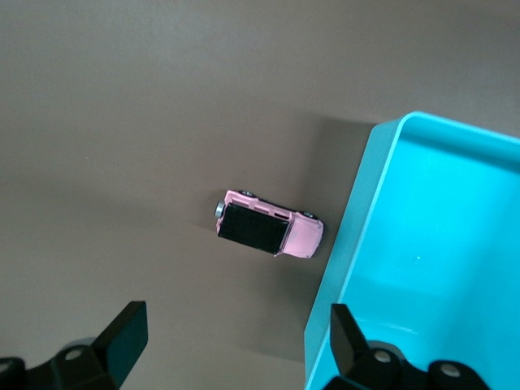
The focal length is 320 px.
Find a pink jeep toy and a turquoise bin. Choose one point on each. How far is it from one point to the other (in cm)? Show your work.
Pink jeep toy: pixel (253, 223), depth ≈ 34.1 cm
Turquoise bin: pixel (423, 267), depth ≈ 39.7 cm
Offset across the image ≈ 22.3 cm
Depth offset = 39.7 − 34.1 = 5.6 cm
Total distance = √(offset across the image² + depth offset²) = √(22.3² + 5.6²) = 23.0 cm
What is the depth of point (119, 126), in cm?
36.0
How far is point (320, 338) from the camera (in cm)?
32.9
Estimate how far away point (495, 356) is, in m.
0.371
